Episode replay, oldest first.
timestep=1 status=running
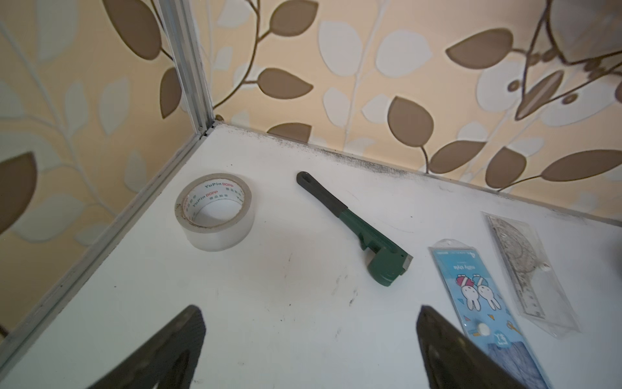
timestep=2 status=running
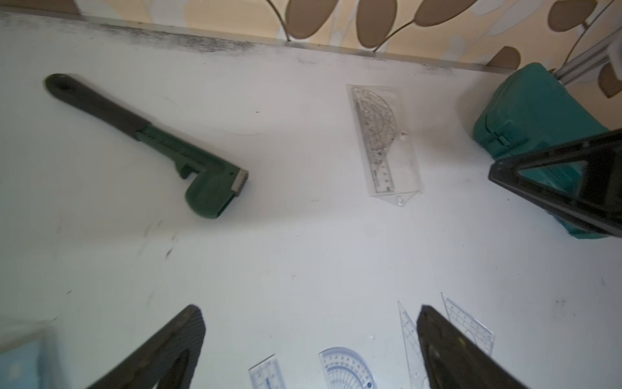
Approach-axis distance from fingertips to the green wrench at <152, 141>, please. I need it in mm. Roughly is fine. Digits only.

166

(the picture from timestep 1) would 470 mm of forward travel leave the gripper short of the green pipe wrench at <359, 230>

Nope.

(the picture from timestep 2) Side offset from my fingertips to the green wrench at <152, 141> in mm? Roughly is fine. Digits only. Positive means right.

-168

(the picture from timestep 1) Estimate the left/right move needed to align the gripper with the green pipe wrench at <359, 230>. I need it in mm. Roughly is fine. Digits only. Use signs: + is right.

75

